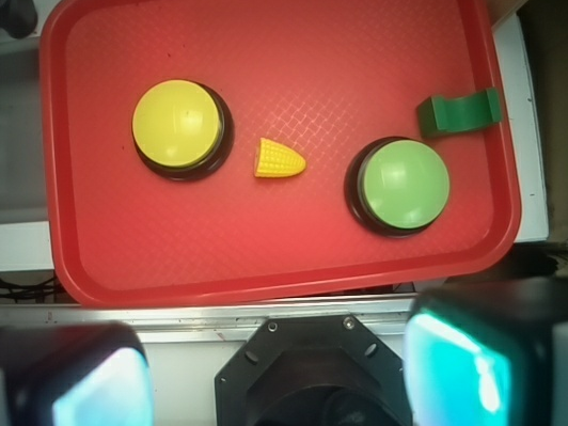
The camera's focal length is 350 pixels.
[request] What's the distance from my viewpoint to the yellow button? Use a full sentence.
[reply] The image puts the yellow button at a depth of 272 mm.
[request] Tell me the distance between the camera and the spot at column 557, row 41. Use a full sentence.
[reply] The image puts the spot at column 557, row 41 at a depth of 287 mm.
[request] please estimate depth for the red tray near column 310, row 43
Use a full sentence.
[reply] The red tray near column 310, row 43 is at a depth of 310 mm.
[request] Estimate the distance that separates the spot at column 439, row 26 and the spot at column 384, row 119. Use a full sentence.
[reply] The actual distance between the spot at column 439, row 26 and the spot at column 384, row 119 is close to 106 mm.
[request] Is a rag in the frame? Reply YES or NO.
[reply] NO
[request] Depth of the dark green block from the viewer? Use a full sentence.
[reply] Along the camera's viewing axis, the dark green block is 291 mm out.
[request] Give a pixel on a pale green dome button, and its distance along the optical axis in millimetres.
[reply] column 400, row 183, 274 mm
